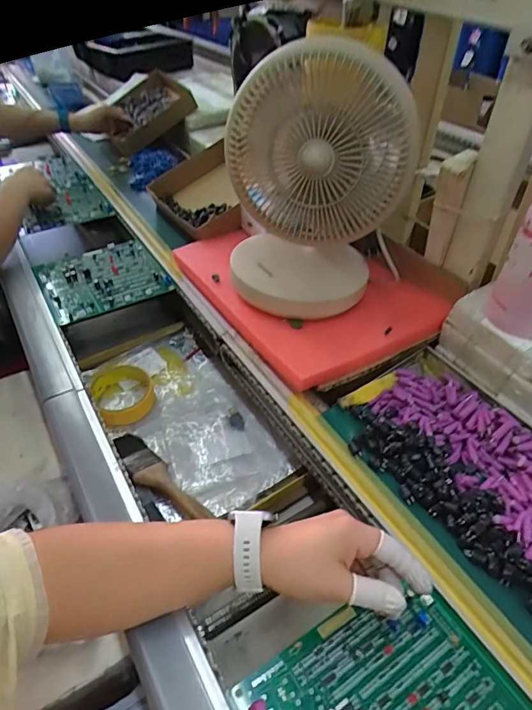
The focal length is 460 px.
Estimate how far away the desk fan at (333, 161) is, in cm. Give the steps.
Endpoints: (320, 36), (320, 319)
True size ~ 34.8 cm
Size in pixels = 319 - 36 = 283 px
Depth = focal length * true size / size in pixels = 460 * 34.8 / 283 = 56.6 cm
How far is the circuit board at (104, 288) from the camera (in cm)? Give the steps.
Endpoints: (45, 299), (158, 264)
True size ~ 19.0 cm
Size in pixels = sqrt((158 - 45)**2 + (299 - 264)**2) = 118 px
Depth = focal length * true size / size in pixels = 460 * 19.0 / 118 = 74.1 cm
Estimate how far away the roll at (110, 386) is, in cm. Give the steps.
Endpoints: (91, 396), (156, 396)
True size ~ 9.2 cm
Size in pixels = 156 - 91 = 65 px
Depth = focal length * true size / size in pixels = 460 * 9.2 / 65 = 65.1 cm
